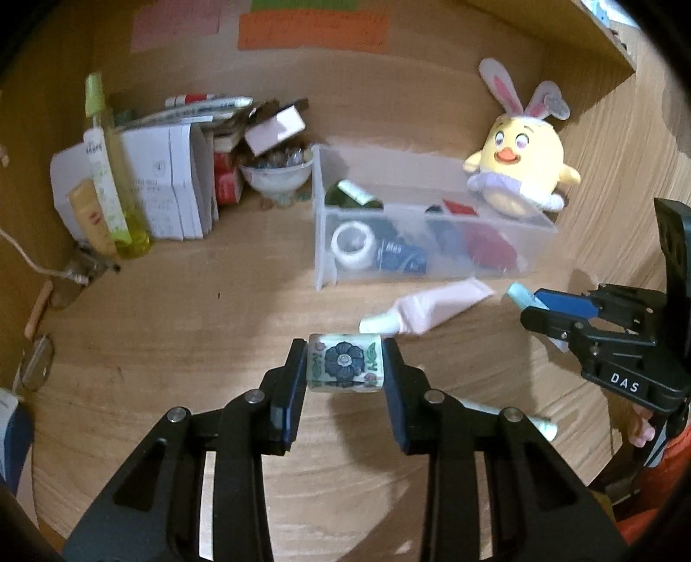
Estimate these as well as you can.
- Judging by depth only, is pixel 452,221 nearer to the viewer than pixel 405,461? Yes or no?
- no
- I'm trying to figure out if the flower-printed box at 344,362 or the table at 172,337 is closer to the camera. Which? Reply in plain English.
- It looks like the flower-printed box is nearer.
- Depth-wise, how much farther is pixel 278,96 than pixel 181,376? Reply in plain English.
- 0.151 m behind.
